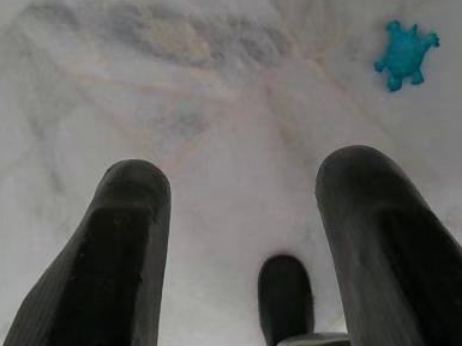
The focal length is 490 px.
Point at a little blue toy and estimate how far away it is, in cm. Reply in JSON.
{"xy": [408, 47], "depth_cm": 62.9}
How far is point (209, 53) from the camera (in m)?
0.667
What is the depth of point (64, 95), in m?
0.683
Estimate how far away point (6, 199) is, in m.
0.682
